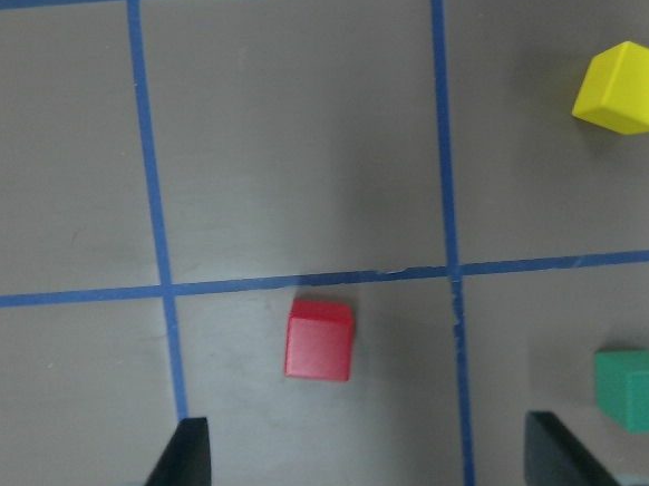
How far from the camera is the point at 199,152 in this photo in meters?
0.414

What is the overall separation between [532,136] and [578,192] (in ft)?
0.195

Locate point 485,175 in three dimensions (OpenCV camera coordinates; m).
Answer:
(0.130, -0.055, 0.419)

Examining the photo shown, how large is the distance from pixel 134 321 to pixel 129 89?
18.8 centimetres

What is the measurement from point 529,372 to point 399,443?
12.5 centimetres

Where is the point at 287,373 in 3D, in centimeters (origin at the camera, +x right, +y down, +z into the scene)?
(-2.8, 9.7, 38.3)

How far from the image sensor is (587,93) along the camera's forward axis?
39.7 cm

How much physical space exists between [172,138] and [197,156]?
0.97 inches

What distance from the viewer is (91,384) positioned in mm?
435

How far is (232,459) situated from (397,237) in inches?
9.31

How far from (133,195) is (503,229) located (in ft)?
0.992

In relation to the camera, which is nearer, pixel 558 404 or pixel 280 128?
pixel 280 128

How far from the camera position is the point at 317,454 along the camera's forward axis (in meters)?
0.445

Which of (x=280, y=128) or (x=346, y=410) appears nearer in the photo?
(x=280, y=128)

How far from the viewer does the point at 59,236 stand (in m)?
0.421

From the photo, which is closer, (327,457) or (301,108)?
(301,108)

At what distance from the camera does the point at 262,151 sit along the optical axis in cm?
41.5

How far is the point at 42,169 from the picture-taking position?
1.360 ft

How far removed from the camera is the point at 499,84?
0.411 metres

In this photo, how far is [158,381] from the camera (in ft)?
1.429

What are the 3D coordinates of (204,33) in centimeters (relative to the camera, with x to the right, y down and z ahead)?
(-9.4, -16.4, 40.4)
